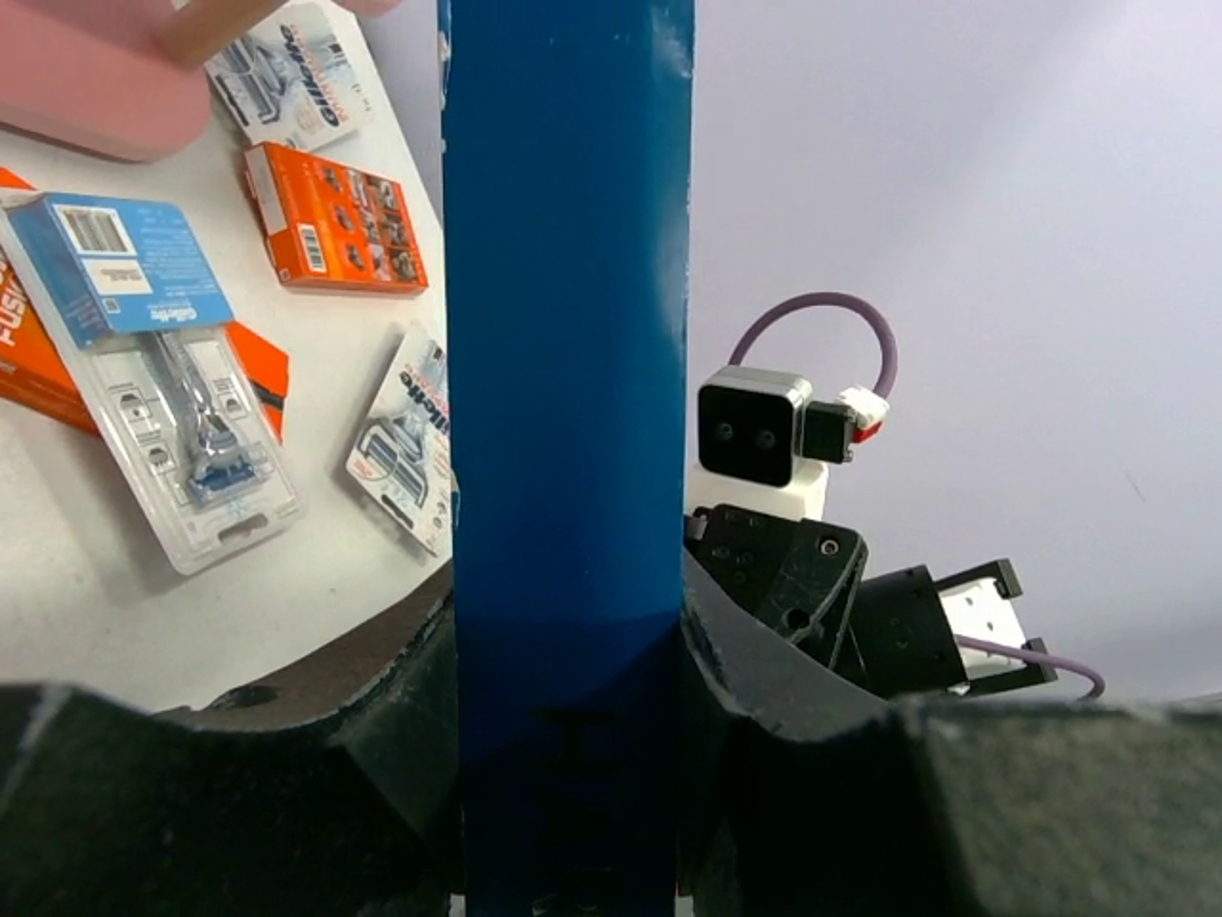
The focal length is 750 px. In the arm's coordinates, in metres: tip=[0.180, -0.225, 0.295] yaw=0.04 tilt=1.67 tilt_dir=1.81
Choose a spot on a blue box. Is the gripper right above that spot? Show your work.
Blue box: at (121, 266)
Going straight down, the gripper lands: left of the image
Error right in the image ≈ -0.078 m (measured parallel to the ground, though from here the point appears right of the landing spot)
Error up in the image ≈ 0.235 m
Image right, in the arm's axes = (cos(yaw), sin(yaw)) = (cos(0.04), sin(0.04)) = (0.999, 0.040)
Image up, in the arm's axes = (-sin(yaw), cos(yaw)) = (-0.040, 0.999)
Move = error right · image right + error up · image up = -0.078 · (0.999, 0.040) + 0.235 · (-0.040, 0.999) = (-0.087, 0.232) m
New position = tip + move = (0.180, -0.225) + (-0.087, 0.232) = (0.093, 0.007) m
Distance to move = √((-0.087)² + 0.232²) = 0.248 m
Lined up (within 0.02 m)? 0.248 ≥ 0.02, so no
